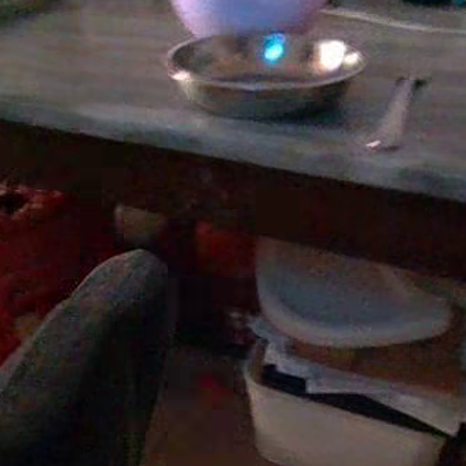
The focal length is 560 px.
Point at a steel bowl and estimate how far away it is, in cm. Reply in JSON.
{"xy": [231, 87], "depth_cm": 34.6}
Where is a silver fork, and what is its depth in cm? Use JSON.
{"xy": [389, 131], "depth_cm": 35.7}
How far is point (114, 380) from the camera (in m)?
0.07
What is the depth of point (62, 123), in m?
0.38
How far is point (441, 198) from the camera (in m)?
0.32
